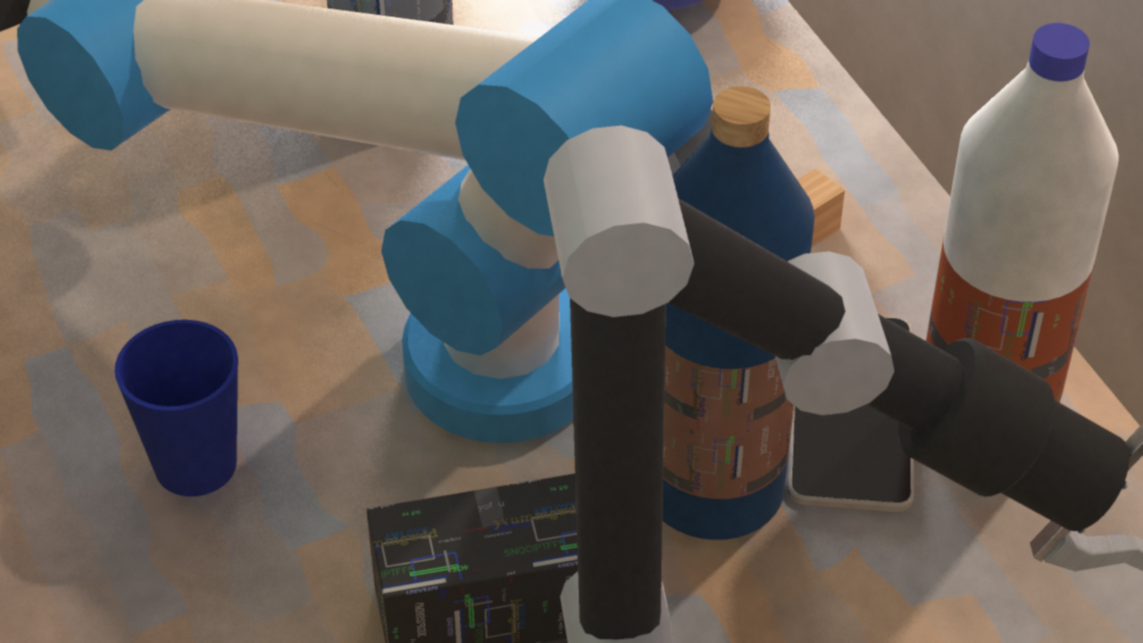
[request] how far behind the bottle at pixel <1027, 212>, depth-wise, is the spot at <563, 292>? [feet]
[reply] 0.7
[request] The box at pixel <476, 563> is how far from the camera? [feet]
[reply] 4.1
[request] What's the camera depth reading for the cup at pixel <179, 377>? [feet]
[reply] 4.5
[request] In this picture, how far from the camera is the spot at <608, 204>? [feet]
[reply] 3.0
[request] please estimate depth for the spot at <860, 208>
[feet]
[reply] 5.1
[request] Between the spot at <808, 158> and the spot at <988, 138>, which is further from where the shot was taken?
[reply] spot at <808, 158>
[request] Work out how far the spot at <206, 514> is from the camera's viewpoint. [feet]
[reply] 4.5
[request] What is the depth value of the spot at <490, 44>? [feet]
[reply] 4.1
